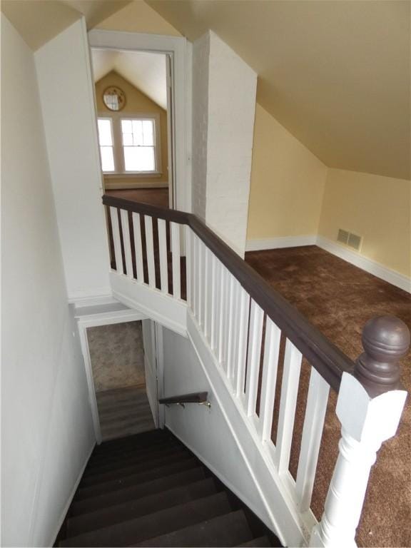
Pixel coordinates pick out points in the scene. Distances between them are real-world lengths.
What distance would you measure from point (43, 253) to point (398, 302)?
9.69 feet

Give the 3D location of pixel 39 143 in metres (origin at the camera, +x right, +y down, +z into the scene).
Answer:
(-1.22, -0.96, 2.44)

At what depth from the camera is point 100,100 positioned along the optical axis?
704 cm

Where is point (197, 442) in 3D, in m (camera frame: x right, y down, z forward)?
(-0.08, 1.61, 3.15)

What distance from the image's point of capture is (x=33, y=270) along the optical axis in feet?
6.64

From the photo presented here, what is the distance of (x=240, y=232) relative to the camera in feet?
10.7

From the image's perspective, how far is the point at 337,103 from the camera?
100 inches

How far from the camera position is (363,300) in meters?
2.97

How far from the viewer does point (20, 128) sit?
196 cm

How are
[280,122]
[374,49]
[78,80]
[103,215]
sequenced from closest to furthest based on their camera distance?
[374,49], [78,80], [103,215], [280,122]

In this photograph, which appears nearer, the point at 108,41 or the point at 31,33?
the point at 31,33

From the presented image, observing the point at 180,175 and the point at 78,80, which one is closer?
the point at 78,80

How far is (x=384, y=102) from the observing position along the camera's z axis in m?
2.19

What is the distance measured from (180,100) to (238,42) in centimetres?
85

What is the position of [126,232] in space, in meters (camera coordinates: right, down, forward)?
(-0.68, -0.35, 2.86)

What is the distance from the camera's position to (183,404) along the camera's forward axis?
11.4ft

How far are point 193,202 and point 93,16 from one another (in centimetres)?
172

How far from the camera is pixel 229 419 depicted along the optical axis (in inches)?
75.0

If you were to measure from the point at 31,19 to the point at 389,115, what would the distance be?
2352 millimetres

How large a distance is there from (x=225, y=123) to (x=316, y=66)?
33.4 inches

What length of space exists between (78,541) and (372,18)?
10.4ft

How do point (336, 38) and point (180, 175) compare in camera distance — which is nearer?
point (336, 38)

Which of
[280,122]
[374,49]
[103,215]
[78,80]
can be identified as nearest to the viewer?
[374,49]
